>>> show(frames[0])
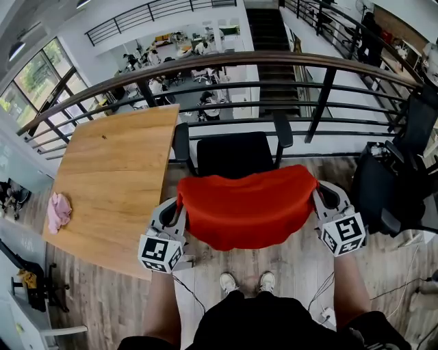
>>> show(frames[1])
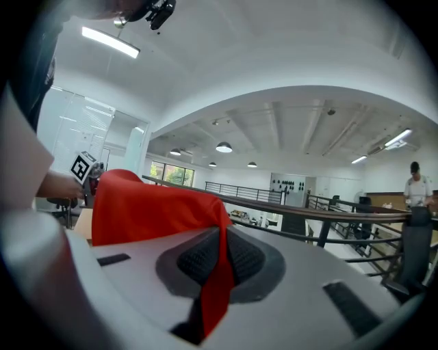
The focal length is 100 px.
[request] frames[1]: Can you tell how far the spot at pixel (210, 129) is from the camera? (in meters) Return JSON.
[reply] {"answer_m": 4.86}
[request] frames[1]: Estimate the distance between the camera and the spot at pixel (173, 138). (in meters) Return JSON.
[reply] {"answer_m": 5.63}
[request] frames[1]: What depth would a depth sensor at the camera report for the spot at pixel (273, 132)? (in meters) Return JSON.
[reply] {"answer_m": 4.23}
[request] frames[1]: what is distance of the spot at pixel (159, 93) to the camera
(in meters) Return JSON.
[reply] {"answer_m": 2.31}
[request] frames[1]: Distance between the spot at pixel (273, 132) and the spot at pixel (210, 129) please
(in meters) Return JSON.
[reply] {"answer_m": 3.06}
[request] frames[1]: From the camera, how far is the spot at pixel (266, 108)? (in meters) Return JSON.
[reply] {"answer_m": 2.98}
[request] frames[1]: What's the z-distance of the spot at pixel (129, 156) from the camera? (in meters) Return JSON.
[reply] {"answer_m": 2.16}
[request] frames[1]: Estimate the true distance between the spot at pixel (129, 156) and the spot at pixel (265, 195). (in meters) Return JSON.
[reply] {"answer_m": 6.87}
